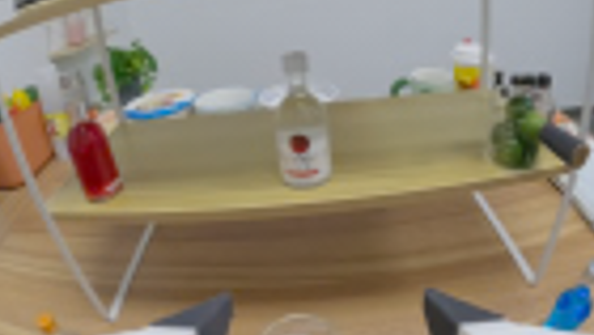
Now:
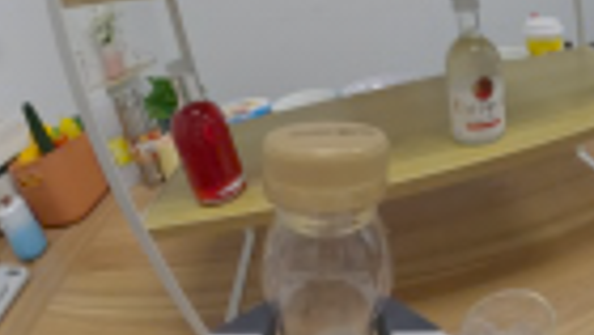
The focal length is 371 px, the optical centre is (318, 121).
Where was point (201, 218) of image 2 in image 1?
[87, 210]
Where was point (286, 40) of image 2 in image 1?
[247, 22]
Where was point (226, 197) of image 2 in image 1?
[106, 195]
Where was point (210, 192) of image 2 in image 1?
[93, 191]
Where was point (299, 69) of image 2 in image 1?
[256, 53]
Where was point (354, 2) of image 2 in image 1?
out of view
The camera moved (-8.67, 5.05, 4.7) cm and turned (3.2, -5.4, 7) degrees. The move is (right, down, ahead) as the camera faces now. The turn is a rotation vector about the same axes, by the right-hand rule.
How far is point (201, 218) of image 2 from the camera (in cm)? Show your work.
Same point in image 1: (87, 210)
Lens distortion: too large to triangulate
Depth by eye ≈ 22.9 cm
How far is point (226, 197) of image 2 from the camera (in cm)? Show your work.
Same point in image 1: (106, 195)
Lens distortion: too large to triangulate
Depth by eye ≈ 24.1 cm
